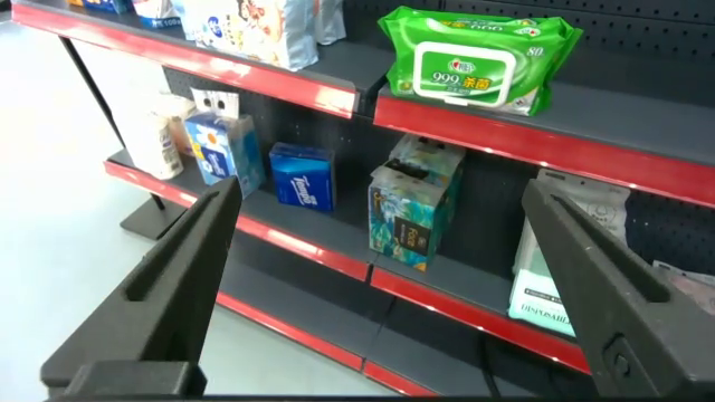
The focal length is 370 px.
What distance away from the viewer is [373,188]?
0.70 metres

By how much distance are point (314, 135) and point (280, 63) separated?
463 mm

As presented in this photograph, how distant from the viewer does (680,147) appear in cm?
39.9

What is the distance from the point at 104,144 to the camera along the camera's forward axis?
6.831 feet

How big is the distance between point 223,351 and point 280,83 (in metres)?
1.04

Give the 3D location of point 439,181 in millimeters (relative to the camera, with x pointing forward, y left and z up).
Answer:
(693, -155, 48)

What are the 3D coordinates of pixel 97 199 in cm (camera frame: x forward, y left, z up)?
(194.7, 138.5, 4.2)

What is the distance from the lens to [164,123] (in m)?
1.01

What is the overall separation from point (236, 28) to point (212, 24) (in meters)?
0.06

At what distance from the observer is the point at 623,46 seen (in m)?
0.60

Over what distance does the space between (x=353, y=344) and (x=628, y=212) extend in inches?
30.30

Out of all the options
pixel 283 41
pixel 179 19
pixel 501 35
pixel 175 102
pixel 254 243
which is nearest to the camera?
pixel 501 35

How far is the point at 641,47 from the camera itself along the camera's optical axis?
0.59m

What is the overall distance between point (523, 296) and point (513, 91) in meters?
0.41

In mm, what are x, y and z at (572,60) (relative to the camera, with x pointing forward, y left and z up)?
(589, -347, 236)

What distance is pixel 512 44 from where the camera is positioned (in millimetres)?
402

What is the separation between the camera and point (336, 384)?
3.733 feet

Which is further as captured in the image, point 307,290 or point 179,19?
point 307,290

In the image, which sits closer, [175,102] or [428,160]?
[428,160]

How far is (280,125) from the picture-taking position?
3.497 ft

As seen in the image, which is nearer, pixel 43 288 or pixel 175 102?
pixel 175 102

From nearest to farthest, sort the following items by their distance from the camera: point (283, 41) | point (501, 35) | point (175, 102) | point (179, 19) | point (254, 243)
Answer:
point (501, 35) → point (283, 41) → point (179, 19) → point (175, 102) → point (254, 243)

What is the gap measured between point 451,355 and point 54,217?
1986 mm
